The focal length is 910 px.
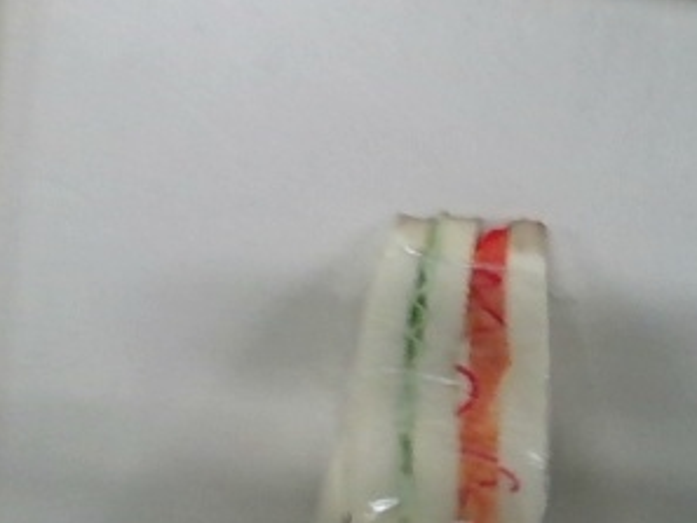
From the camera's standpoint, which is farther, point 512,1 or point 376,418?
point 512,1

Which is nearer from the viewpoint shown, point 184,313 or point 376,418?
point 376,418

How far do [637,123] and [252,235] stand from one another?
0.406 feet

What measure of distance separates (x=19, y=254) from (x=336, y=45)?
124mm

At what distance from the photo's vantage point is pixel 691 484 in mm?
298

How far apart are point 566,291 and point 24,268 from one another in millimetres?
176

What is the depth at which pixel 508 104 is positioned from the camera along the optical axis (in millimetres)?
285

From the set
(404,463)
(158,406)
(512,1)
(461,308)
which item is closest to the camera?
(404,463)

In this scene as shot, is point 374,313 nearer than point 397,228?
Yes

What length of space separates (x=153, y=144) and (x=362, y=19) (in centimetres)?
7.6

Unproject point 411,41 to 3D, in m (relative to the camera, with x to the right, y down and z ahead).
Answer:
(0.019, -0.068, 0.283)

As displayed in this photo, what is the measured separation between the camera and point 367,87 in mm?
286

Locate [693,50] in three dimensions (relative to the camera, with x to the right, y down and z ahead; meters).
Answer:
(0.103, -0.063, 0.281)

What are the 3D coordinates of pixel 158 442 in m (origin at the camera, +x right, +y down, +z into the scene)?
(-0.064, 0.061, 0.303)

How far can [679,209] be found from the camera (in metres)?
0.29

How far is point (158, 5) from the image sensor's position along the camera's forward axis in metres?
0.28

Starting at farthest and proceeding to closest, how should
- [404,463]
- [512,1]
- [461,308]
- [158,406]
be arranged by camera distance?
1. [158,406]
2. [512,1]
3. [461,308]
4. [404,463]

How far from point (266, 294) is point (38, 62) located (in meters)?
0.10

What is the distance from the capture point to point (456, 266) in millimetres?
270

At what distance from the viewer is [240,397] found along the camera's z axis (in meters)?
0.30

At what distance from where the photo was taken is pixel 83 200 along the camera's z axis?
293mm

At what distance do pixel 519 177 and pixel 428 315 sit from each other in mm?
60

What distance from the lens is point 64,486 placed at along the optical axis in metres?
0.31
